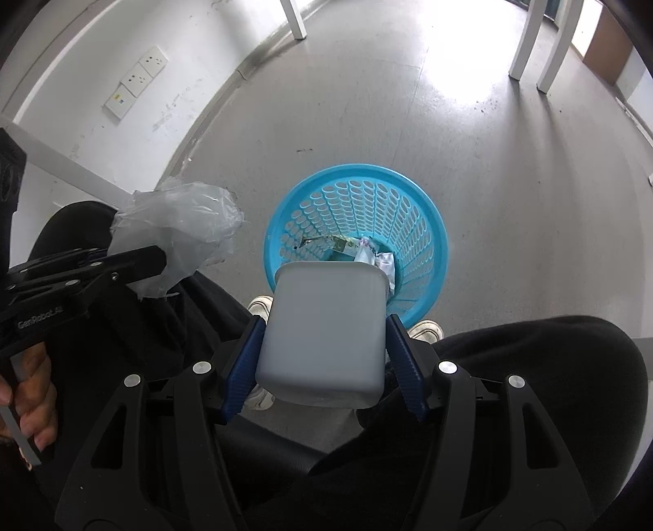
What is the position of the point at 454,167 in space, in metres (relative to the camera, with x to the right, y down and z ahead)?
(0.354, -0.249, 0.592)

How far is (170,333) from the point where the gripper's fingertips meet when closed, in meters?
0.168

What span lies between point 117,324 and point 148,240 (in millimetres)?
95

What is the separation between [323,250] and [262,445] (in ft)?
1.304

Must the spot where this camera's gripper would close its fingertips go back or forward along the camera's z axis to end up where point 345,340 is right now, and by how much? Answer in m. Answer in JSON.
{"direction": "back", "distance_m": 0.032}

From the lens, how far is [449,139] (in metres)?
0.613

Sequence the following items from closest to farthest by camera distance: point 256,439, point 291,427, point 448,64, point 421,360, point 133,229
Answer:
1. point 421,360
2. point 133,229
3. point 256,439
4. point 291,427
5. point 448,64

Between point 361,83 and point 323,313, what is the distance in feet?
2.938

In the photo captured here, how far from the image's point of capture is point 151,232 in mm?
119

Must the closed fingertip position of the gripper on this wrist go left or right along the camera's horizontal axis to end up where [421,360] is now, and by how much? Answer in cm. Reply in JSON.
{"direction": "right", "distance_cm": 3.4}

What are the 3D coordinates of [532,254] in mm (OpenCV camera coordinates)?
(550, -10, 496)

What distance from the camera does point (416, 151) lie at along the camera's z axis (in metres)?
0.623

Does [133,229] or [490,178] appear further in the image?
[490,178]

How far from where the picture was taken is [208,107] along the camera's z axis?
29.92 inches

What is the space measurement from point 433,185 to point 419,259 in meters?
0.290

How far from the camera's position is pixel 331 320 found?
0.104m

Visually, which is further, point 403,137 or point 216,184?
point 216,184

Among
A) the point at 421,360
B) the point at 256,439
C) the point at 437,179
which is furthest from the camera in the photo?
the point at 437,179

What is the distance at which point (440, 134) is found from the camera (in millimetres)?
622

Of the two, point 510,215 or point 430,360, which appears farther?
point 510,215

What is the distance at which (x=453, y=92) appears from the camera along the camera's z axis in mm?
649

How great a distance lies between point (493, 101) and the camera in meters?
0.615

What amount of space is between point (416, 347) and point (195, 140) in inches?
38.74

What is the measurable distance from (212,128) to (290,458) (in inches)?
39.68

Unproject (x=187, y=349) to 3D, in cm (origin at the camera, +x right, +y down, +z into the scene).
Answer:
(-15.6, 10.3, 24.0)

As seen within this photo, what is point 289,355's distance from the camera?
0.095m

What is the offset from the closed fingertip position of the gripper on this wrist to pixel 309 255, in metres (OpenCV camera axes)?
(-0.033, -0.041, 0.357)
